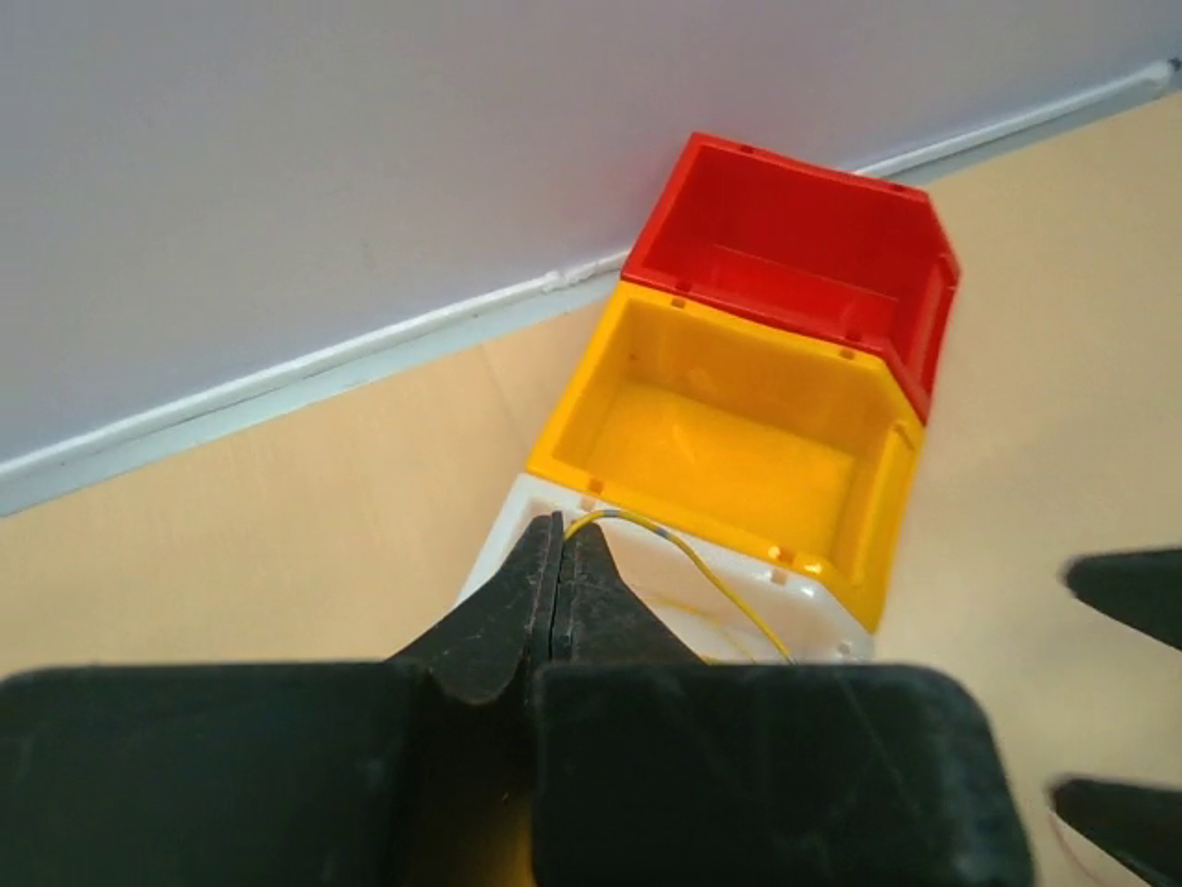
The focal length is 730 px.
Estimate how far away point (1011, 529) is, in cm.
39.4
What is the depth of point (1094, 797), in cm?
16.8
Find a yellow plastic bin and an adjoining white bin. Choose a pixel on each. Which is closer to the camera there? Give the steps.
Yellow plastic bin: pixel (769, 442), depth ≈ 42.1 cm
Adjoining white bin: pixel (795, 601), depth ≈ 31.1 cm
Depths: 31.1 < 42.1
Answer: adjoining white bin
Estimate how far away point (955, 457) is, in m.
0.41
